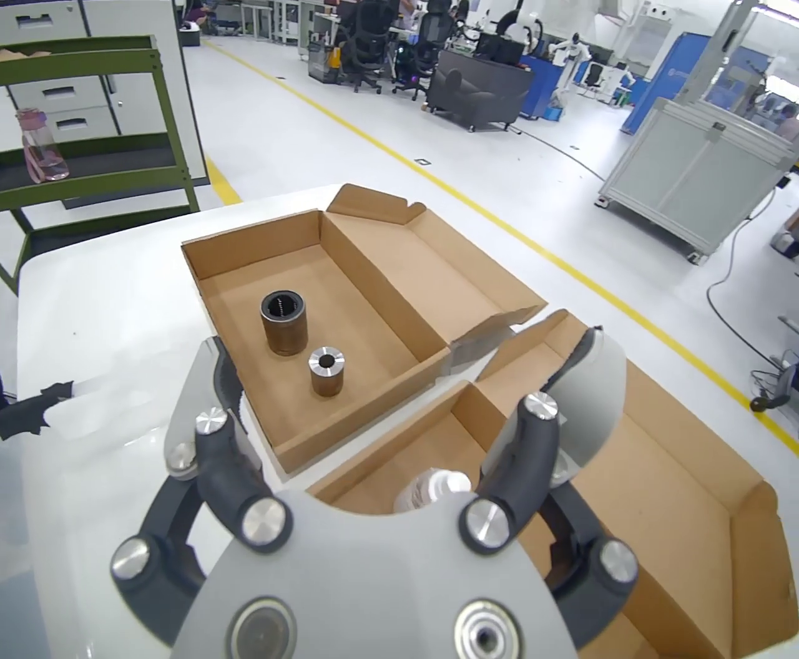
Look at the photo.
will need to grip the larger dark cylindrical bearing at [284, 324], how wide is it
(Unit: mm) 47 mm
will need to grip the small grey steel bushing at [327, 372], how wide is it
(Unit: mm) 35 mm
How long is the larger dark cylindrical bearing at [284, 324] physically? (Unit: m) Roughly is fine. 0.08 m
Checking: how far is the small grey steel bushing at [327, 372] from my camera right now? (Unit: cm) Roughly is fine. 32 cm
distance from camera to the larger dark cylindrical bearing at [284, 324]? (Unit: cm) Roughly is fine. 33 cm
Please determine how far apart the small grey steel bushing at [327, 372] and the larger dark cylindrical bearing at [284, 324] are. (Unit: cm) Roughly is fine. 7 cm
